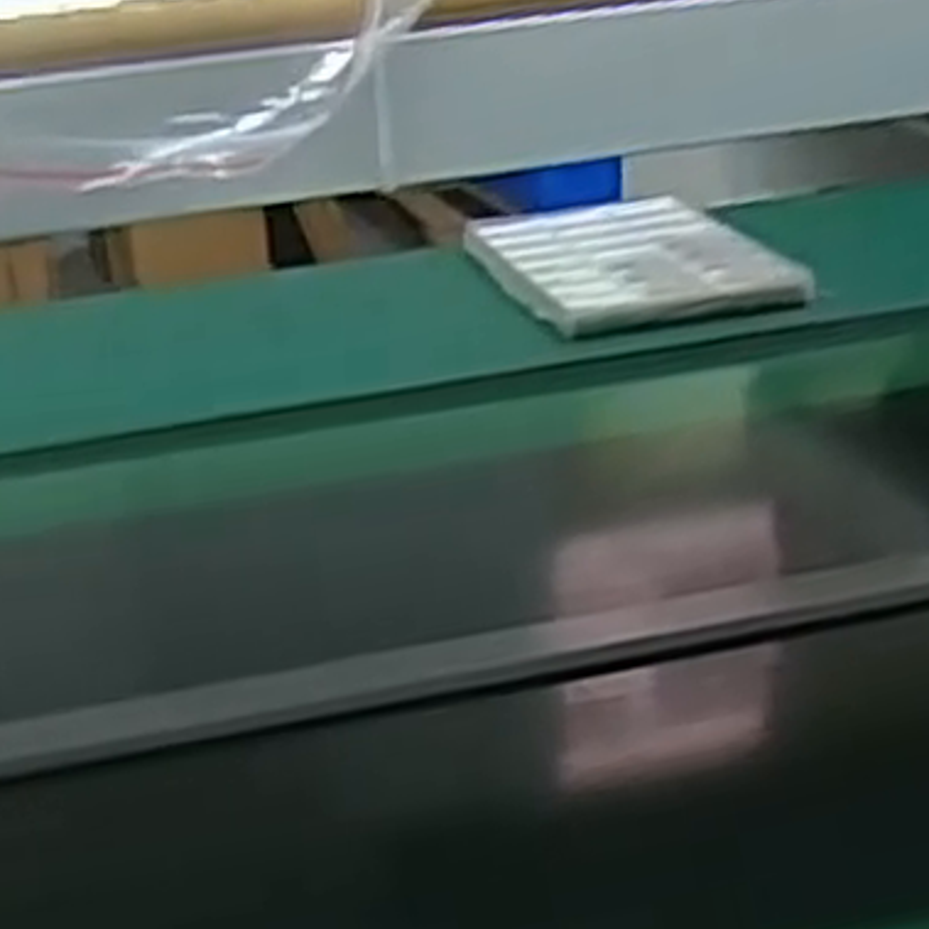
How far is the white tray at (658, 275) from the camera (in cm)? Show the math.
Opposite edges: (462, 237), (813, 297)
Real size ≈ 34.5 cm
Apparent size = √((813 - 462)² + (297 - 237)²) = 356 px
Focal length ≈ 1770 px
Depth = focal length × real size / apparent size = 1770 × 34.5 / 356 = 171.5 cm
